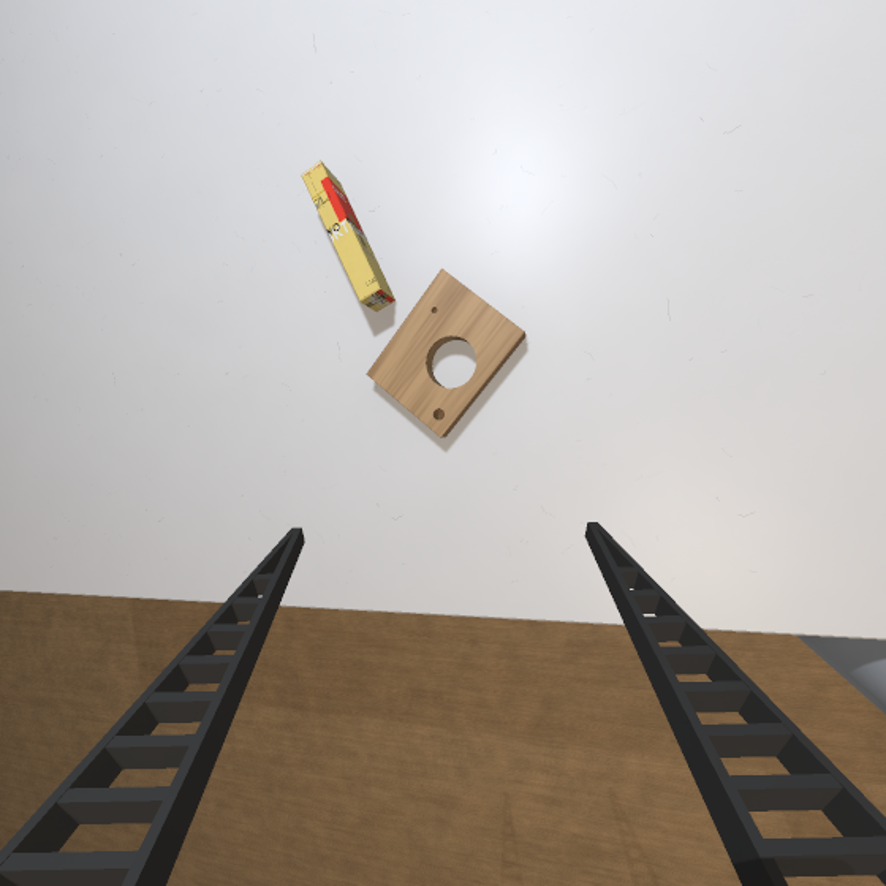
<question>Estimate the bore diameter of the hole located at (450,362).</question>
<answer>3.8 cm</answer>
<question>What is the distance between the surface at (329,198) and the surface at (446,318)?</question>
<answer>12.5 cm</answer>
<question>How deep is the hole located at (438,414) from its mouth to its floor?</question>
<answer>1.1 cm</answer>
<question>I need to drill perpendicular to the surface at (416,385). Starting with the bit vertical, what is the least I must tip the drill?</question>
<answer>0°</answer>
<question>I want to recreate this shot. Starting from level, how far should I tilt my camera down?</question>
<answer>75°</answer>
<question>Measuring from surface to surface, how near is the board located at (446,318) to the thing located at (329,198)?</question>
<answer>2.3 cm</answer>
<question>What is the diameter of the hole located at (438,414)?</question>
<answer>0.9 cm</answer>
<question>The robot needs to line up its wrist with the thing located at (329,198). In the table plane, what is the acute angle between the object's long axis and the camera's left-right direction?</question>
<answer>64°</answer>
